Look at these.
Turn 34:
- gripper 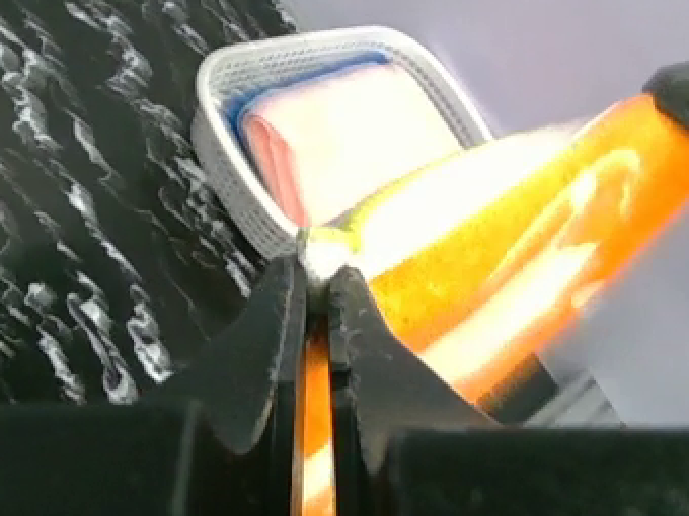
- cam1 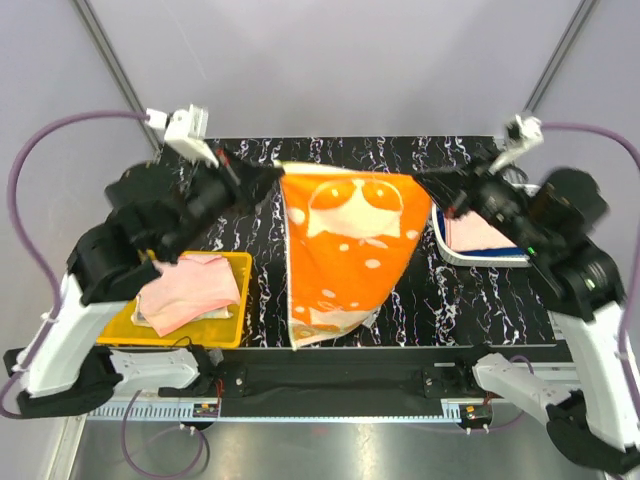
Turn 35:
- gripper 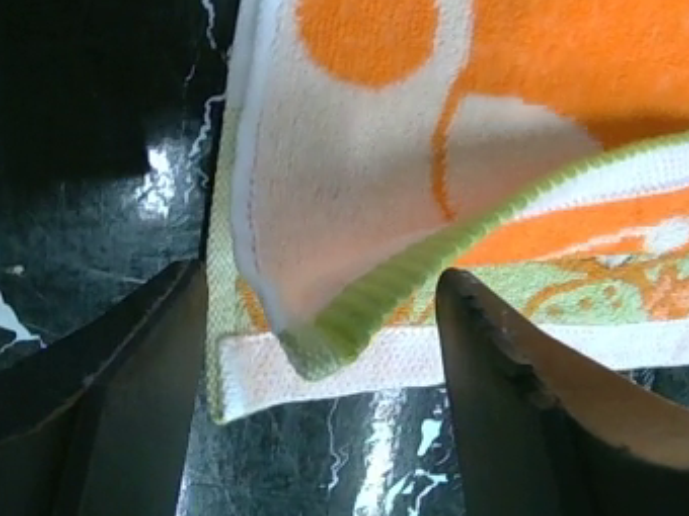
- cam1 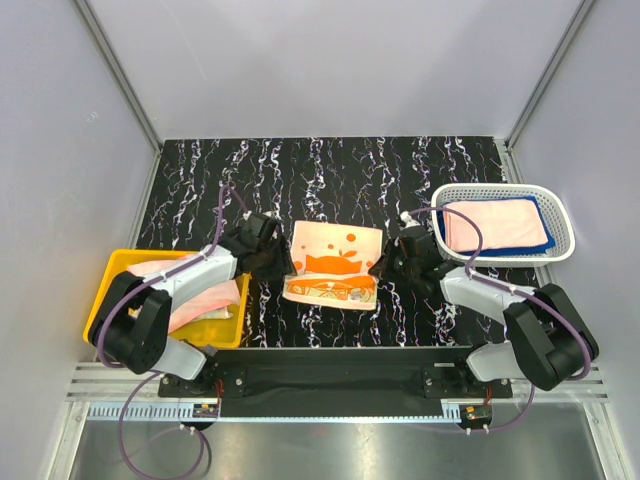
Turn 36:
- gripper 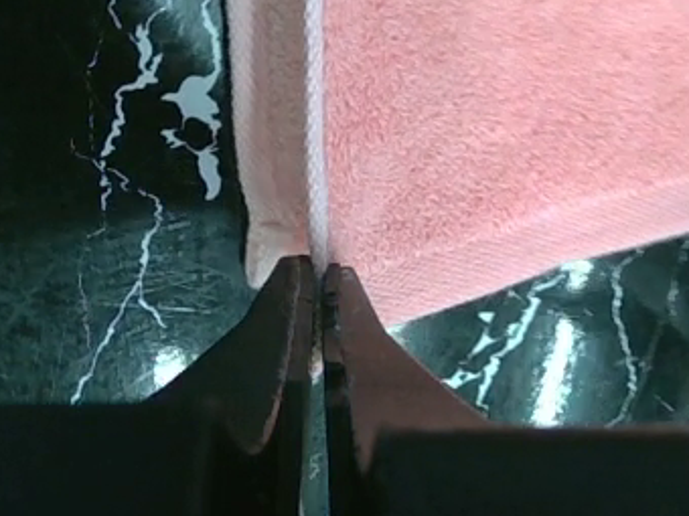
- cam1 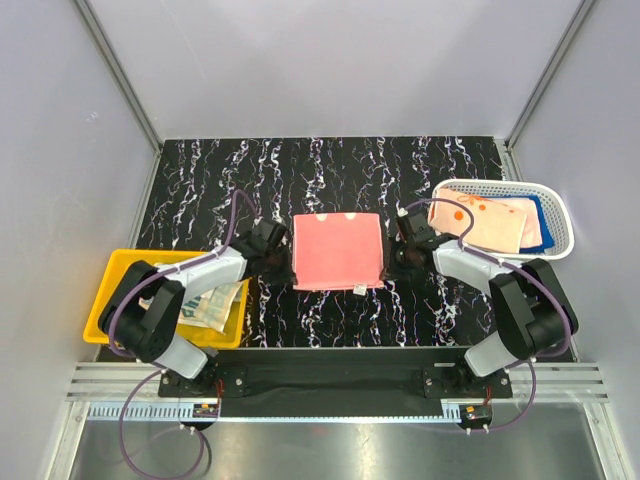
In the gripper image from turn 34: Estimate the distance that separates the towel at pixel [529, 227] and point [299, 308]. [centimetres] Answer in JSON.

{"value_cm": 14.5}

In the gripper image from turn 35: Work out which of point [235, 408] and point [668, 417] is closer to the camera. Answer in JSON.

{"value": "point [668, 417]"}

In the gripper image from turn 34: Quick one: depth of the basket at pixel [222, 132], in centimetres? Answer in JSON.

{"value_cm": 71.6}

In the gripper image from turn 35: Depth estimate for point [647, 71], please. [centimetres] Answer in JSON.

{"value_cm": 19.7}

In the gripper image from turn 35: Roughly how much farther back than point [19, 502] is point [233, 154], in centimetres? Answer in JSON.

{"value_cm": 10.5}

